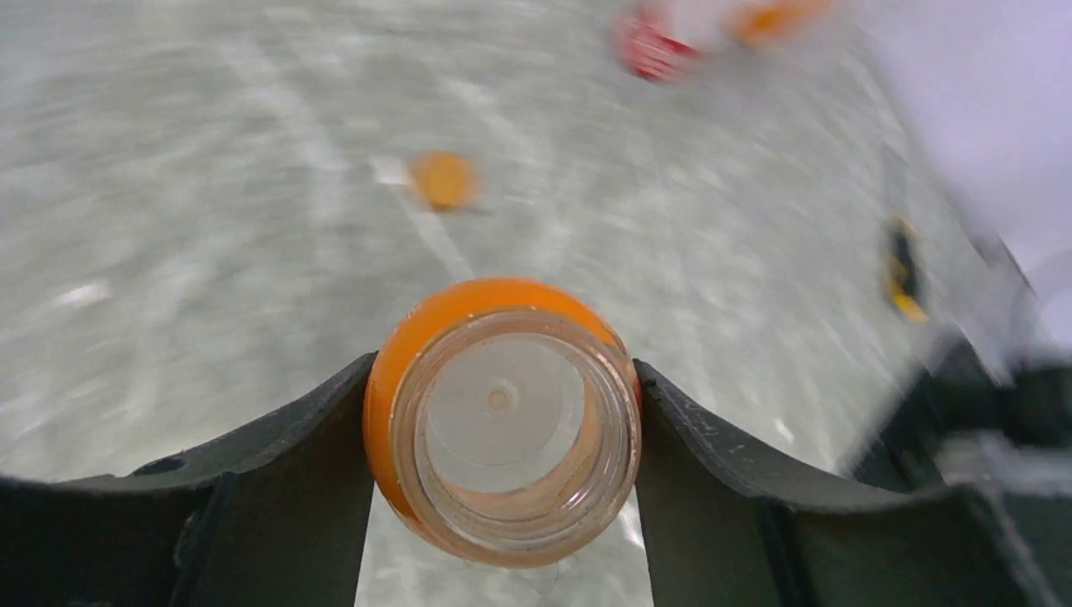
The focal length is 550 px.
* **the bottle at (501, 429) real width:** 5.9 cm.
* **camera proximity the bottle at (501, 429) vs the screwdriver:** The bottle.
